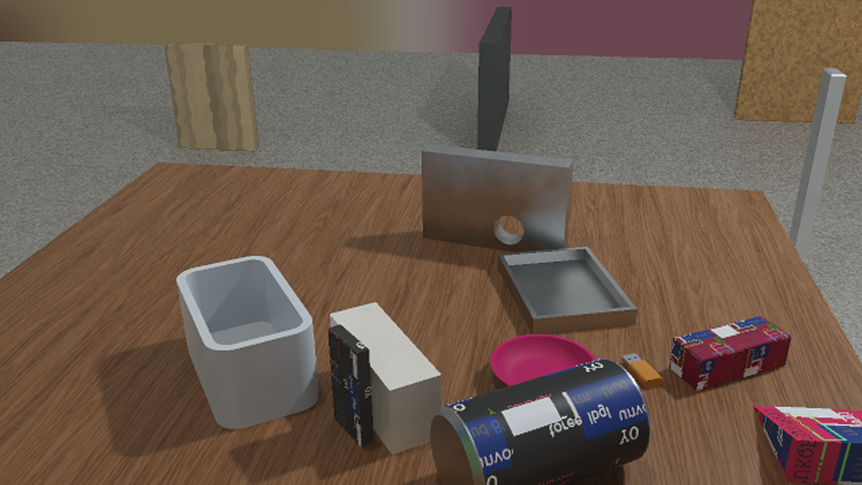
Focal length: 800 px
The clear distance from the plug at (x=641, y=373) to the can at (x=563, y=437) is 2.4 inches.
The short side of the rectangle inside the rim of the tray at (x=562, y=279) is 3.1 inches.
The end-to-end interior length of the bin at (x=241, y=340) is 4.6 inches.
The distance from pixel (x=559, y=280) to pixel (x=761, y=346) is 7.5 inches.
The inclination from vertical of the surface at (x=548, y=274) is 90°.
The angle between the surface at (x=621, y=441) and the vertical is 10°.
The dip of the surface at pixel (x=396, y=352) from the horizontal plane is 0°.
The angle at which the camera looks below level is 26°.
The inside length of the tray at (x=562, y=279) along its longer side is 4.4 inches.
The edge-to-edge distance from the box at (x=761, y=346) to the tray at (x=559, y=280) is 2.5 inches.
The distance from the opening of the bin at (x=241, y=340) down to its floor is 2.3 inches.
